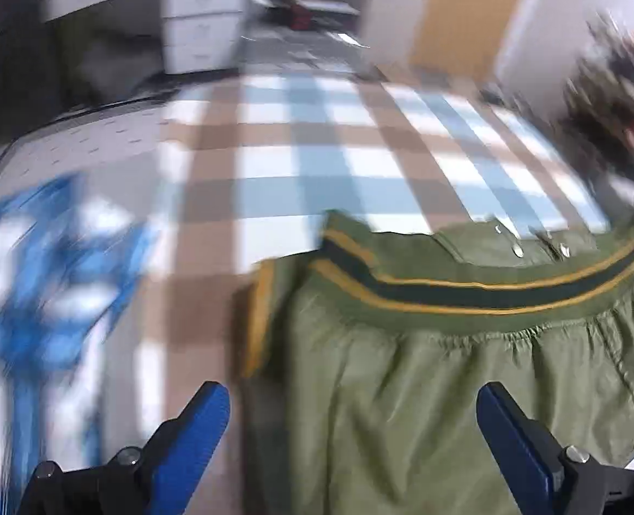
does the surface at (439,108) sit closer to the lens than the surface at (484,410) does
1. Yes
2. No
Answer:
2
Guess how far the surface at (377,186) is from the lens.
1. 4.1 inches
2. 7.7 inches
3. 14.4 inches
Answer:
3
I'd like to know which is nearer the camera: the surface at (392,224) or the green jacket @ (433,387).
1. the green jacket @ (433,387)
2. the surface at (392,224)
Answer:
1
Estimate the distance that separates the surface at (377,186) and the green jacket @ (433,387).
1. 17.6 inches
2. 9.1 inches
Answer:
2
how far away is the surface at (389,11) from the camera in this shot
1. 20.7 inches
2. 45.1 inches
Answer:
2
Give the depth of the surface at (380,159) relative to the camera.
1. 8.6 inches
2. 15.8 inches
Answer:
2
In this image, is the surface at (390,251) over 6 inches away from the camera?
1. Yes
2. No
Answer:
1
